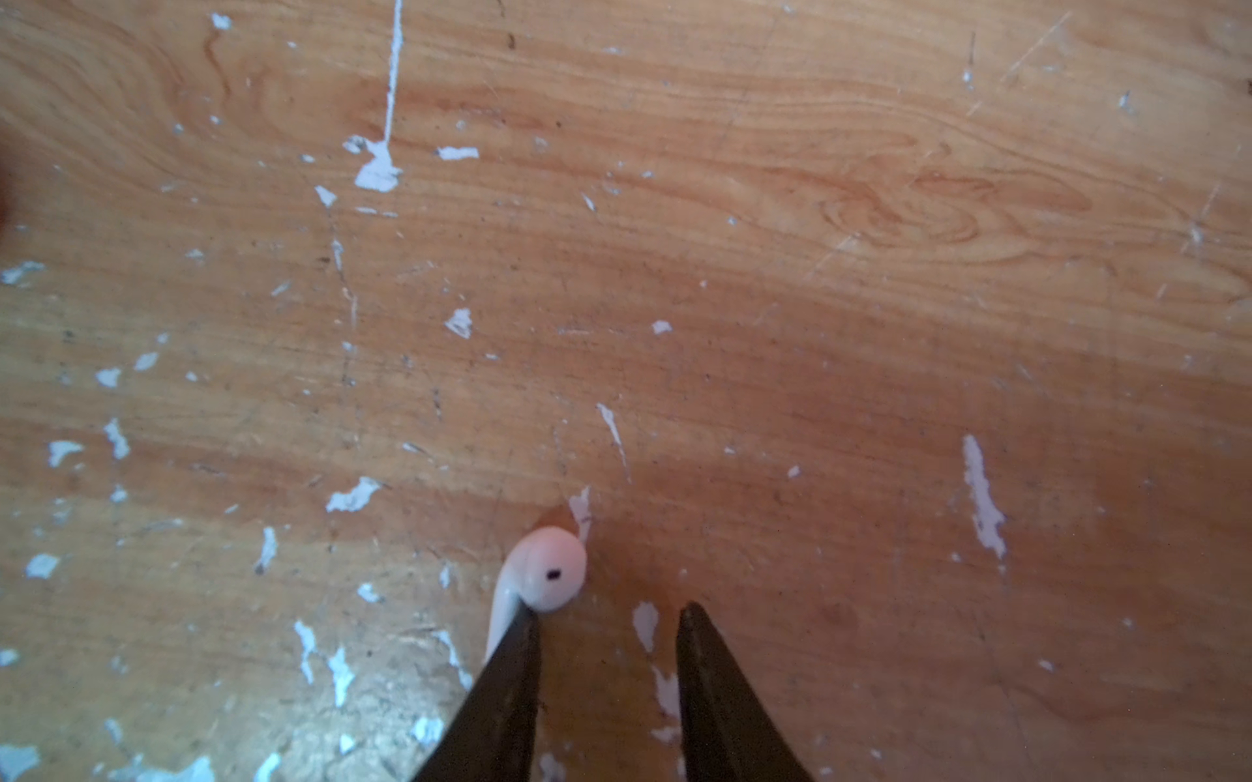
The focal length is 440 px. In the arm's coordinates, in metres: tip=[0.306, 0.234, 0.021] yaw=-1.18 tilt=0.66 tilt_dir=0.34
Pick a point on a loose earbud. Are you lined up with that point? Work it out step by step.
Loose earbud: pixel (548, 569)
Going straight down, the gripper lands at: (605, 617)
Error right in the picture ≈ -0.013 m
Error up in the picture ≈ 0.012 m
Picture right, in the arm's axes = (cos(yaw), sin(yaw)) = (cos(-1.18), sin(-1.18)) = (0.381, -0.925)
Picture up, in the arm's axes = (-sin(yaw), cos(yaw)) = (0.925, 0.381)
Move = error right × picture right + error up × picture up = -0.013 × (0.381, -0.925) + 0.012 × (0.925, 0.381) = (0.006, 0.017) m
Target = tip + move = (0.306, 0.234) + (0.006, 0.017) = (0.312, 0.251) m
Distance to move = √(0.006² + 0.017²) = 0.018 m
Lined up (within 0.02 m)? 0.018 < 0.02, so yes
